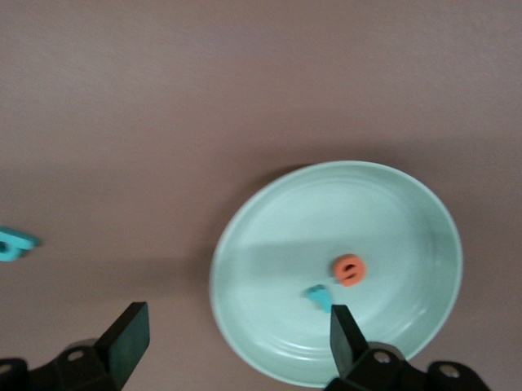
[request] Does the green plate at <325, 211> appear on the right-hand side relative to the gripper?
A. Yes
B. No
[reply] A
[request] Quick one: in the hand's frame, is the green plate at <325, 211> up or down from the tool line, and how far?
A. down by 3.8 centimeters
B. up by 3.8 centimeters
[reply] B
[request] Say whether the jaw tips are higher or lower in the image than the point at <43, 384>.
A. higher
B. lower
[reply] A
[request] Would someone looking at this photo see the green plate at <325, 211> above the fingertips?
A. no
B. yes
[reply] B
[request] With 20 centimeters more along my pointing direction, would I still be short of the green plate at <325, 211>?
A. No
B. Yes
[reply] A
